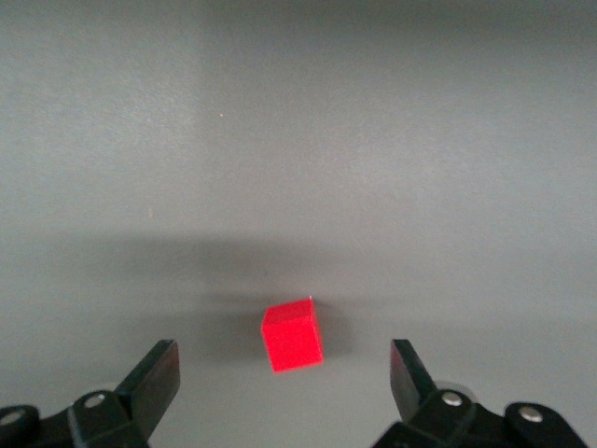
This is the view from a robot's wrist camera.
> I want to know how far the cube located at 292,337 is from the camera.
23 centimeters.
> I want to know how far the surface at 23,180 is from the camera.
26 centimeters.
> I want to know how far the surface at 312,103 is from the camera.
25 centimeters.
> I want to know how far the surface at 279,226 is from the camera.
26 centimeters.
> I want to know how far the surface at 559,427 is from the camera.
9 centimeters.
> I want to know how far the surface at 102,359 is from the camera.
27 centimeters.
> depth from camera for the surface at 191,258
26 centimeters.
